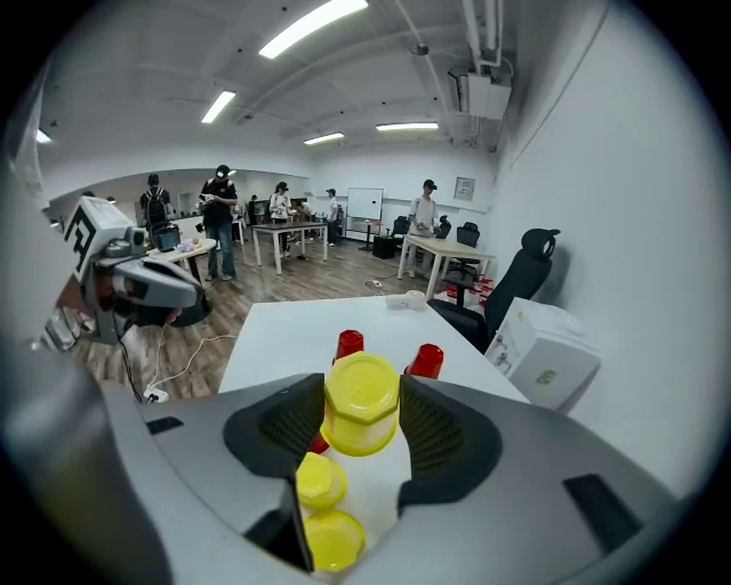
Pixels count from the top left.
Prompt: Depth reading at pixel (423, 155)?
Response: It's 3.80m away.

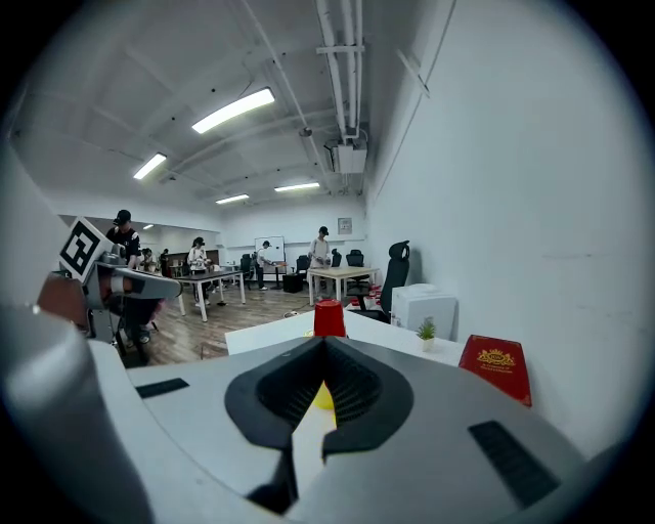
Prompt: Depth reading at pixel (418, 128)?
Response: It's 0.87m away.

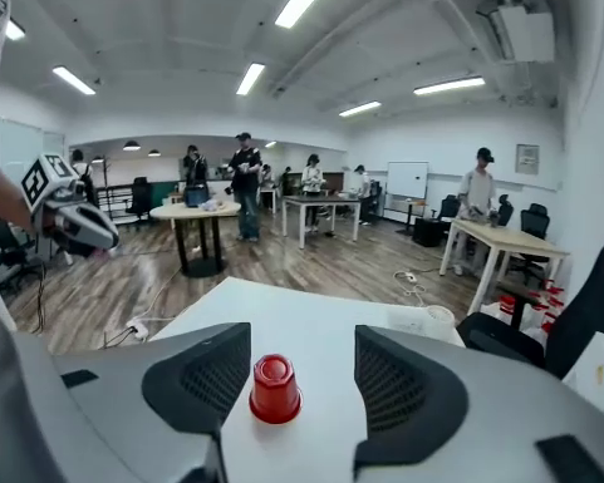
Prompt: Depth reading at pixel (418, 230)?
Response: It's 3.43m away.

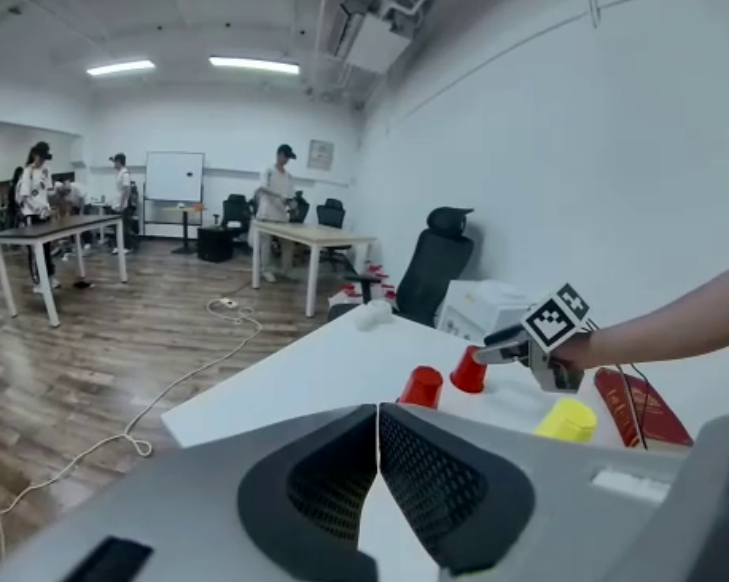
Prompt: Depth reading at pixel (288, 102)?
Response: It's 3.81m away.

